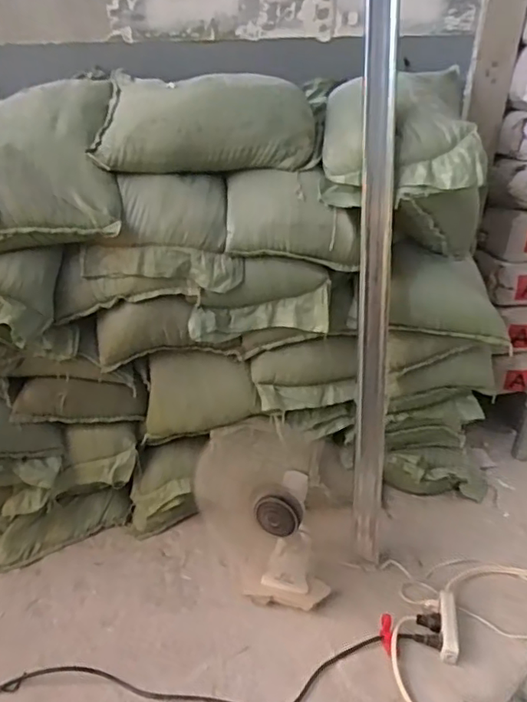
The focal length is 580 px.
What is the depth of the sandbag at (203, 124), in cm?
98.0
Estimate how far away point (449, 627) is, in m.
0.944
